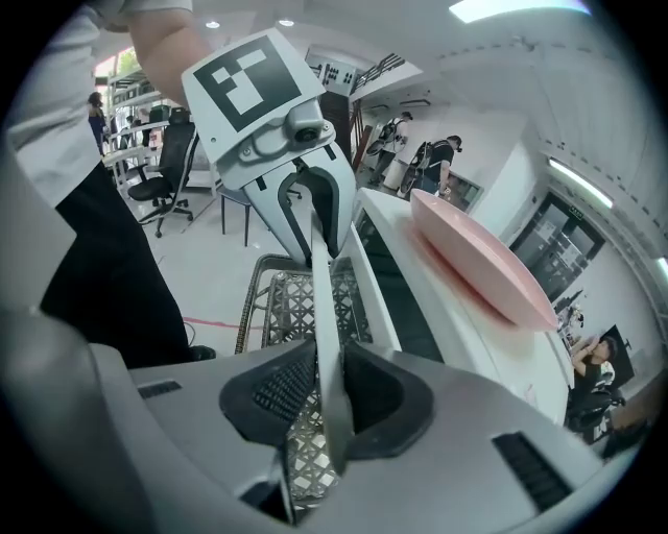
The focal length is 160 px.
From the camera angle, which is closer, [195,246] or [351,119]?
[195,246]

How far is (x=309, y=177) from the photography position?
0.161 metres

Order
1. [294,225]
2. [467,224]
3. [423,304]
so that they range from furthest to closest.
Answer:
[467,224] → [294,225] → [423,304]

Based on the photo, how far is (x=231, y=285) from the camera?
1.017 m

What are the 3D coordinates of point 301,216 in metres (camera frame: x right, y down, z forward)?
(-0.425, -0.639, 1.992)

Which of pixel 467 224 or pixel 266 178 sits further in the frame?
pixel 467 224

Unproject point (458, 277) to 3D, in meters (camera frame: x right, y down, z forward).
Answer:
(0.115, 0.012, 0.124)

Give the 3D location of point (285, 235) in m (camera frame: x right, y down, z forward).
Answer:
(-0.046, -0.029, 0.145)

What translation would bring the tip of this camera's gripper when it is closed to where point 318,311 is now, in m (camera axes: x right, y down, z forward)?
(-0.004, -0.018, 0.013)

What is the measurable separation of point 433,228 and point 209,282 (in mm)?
1309

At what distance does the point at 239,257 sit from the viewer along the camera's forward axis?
121.4cm

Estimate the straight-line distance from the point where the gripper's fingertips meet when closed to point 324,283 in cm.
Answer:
4.7

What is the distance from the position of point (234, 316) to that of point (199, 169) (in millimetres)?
2746

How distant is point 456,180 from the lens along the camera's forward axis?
2179mm

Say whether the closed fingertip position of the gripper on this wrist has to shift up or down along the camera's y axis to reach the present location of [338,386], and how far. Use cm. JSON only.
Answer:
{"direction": "down", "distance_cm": 2.6}

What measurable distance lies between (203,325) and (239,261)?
0.582 meters

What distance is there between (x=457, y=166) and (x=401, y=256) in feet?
11.353

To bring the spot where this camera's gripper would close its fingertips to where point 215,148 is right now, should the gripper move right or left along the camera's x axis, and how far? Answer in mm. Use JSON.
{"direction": "left", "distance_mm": 85}

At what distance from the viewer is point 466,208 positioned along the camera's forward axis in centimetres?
206.4

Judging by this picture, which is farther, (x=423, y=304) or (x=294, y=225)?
(x=294, y=225)

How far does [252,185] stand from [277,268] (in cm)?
37.4

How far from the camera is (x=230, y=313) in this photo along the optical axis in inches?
34.46

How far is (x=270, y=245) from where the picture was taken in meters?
1.422

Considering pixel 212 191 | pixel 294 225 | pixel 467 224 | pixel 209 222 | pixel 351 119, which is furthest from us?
pixel 351 119

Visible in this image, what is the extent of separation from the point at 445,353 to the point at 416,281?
0.062 m

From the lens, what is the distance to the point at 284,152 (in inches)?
4.79

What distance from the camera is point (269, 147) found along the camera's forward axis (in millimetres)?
112
